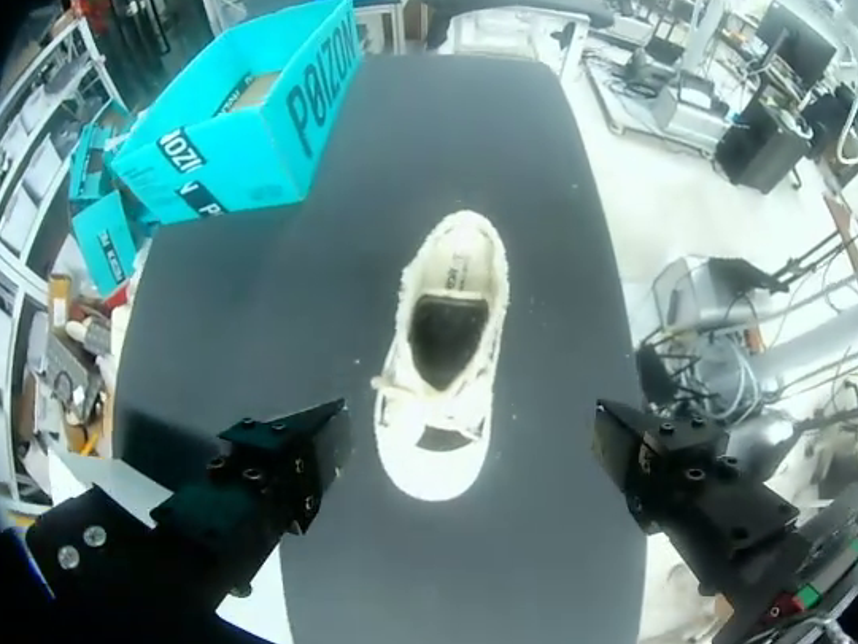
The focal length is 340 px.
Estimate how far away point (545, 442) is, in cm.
28.4
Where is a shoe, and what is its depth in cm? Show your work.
Location: (440, 349)
Opposite edges: (389, 348), (496, 362)
Size in the image = √((496 − 389)² + (362 − 348)²) = 108 px
Real size ≈ 7.6 cm
Depth = focal length × real size / size in the image = 340 × 7.6 / 108 = 23.9 cm
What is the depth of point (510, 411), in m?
0.296
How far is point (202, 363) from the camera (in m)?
0.285
